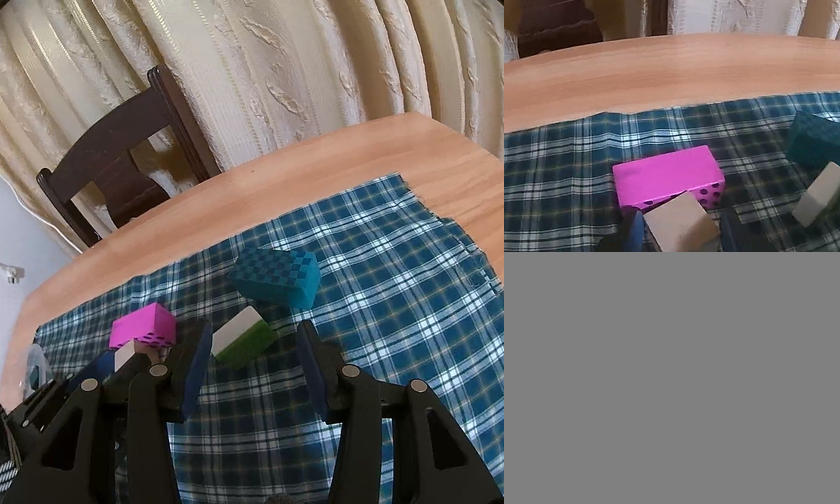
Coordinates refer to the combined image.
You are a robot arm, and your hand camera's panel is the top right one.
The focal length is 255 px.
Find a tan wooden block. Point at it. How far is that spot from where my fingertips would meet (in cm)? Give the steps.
Where the fingertips would meet: pixel (683, 215), depth: about 13.1 cm
Tan wooden block: pixel (682, 238), depth: about 11.5 cm
Forward = object depth - fingertip depth = 11.5 - 13.1 = -1.6 cm
Right of the fingertips: about 0.0 cm
Down from the fingertips: about 0.8 cm
Distance = sqrt(forward^2 + right^2 + down^2) = sqrt((-1.6)^2 + 0.0^2 + 0.8^2) = 1.8 cm
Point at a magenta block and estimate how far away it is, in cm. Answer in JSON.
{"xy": [668, 183], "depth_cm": 13.6}
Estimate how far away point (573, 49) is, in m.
0.310
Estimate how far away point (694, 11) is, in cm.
41.0
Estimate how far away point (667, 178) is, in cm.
13.8
